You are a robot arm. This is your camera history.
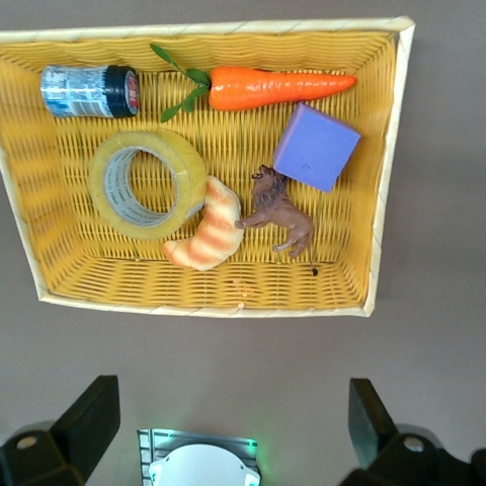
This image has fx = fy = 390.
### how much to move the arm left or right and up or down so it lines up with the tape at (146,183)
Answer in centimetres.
12.2 cm to the left; 9.6 cm up

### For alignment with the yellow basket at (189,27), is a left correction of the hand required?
yes

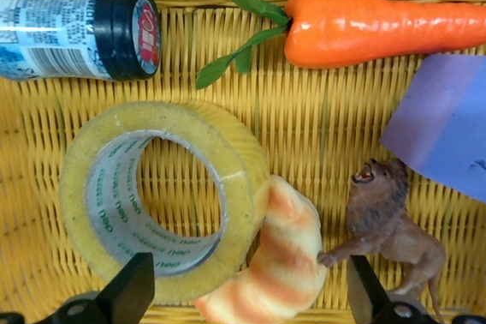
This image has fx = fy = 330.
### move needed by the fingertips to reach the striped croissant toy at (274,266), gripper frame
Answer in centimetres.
1.0 cm to the right; 2.7 cm down; 4.8 cm forward

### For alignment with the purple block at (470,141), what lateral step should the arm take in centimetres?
10.5 cm to the right

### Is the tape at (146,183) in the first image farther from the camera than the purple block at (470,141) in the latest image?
yes

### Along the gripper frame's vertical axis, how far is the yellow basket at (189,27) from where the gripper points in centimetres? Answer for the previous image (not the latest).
22.0 cm up

